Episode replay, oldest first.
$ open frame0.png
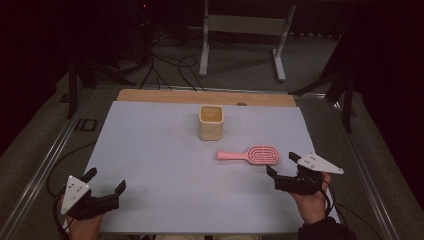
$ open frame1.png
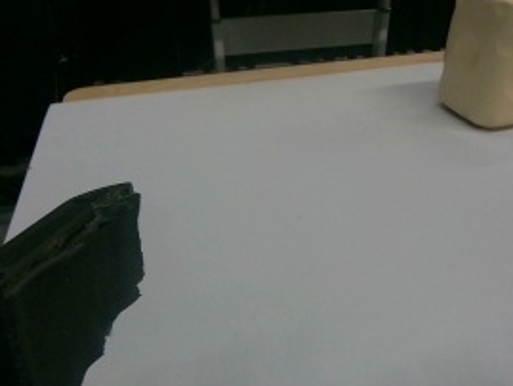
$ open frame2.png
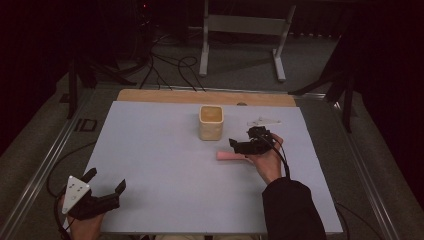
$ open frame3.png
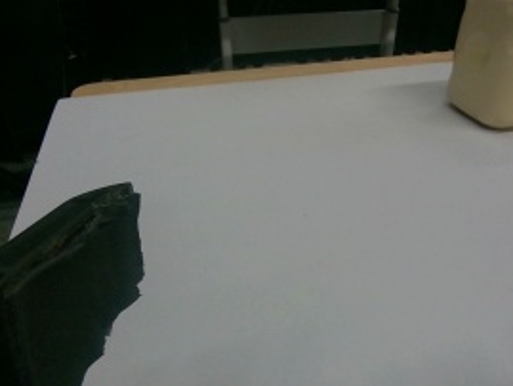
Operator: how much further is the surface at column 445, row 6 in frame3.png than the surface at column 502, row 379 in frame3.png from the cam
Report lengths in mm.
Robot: Around 1627mm.
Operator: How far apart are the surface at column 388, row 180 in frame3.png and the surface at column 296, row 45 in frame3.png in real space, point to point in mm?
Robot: Around 1637mm.
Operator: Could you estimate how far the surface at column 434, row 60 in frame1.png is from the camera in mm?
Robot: Around 579mm.
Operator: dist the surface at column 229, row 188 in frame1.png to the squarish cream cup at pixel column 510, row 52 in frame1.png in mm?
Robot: Around 250mm.
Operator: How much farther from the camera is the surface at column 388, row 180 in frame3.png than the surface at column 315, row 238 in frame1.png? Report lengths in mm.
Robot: 44mm.
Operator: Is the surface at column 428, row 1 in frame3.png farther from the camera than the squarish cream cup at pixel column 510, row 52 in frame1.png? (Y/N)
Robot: Y.
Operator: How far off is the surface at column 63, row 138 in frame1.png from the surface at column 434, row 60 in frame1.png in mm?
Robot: Around 495mm.
